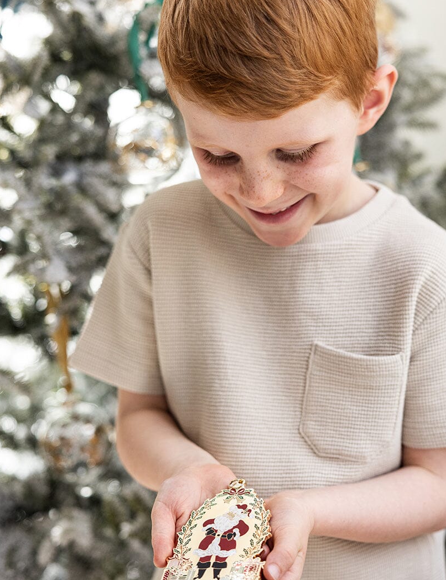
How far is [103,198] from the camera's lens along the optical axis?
139 centimetres

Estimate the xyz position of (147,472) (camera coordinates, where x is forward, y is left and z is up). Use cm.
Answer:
(86, 9, -21)

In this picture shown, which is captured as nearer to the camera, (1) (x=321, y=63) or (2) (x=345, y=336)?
(1) (x=321, y=63)

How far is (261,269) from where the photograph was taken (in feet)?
2.81

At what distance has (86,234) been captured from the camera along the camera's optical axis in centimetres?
144

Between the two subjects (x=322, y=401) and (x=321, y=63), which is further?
(x=322, y=401)

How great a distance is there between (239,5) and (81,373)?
1132 millimetres

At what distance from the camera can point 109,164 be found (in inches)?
55.7

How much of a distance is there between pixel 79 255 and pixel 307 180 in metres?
0.78

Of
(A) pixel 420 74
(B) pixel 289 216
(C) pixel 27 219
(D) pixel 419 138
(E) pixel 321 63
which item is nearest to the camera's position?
(E) pixel 321 63

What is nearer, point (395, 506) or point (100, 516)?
point (395, 506)

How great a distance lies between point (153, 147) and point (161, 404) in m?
0.56

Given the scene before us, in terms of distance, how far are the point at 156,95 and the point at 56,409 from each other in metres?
0.64

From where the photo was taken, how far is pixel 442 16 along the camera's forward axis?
2.27 metres

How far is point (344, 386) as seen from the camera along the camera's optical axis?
0.82 metres

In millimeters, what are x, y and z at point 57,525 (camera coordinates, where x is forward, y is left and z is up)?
(1502, 328, -466)

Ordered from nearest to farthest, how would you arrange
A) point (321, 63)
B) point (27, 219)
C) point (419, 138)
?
point (321, 63), point (27, 219), point (419, 138)

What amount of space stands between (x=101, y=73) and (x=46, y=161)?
0.67 feet

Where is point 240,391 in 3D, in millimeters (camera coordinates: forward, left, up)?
(839, -20, -112)

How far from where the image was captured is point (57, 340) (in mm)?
1460

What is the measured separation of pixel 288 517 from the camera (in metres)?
0.68

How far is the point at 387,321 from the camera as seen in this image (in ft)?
2.66

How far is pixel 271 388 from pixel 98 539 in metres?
0.83
